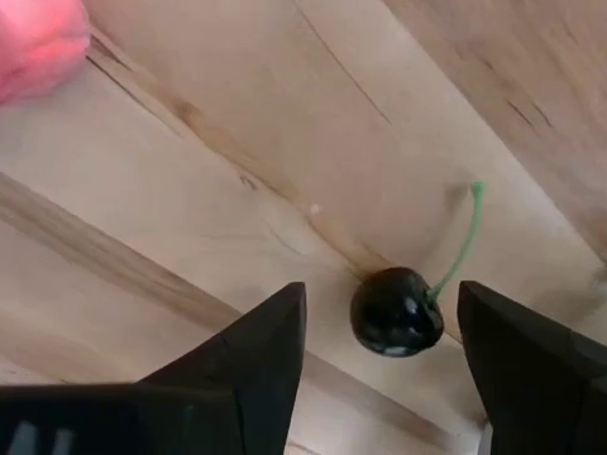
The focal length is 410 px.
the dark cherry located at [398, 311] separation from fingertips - 7 mm
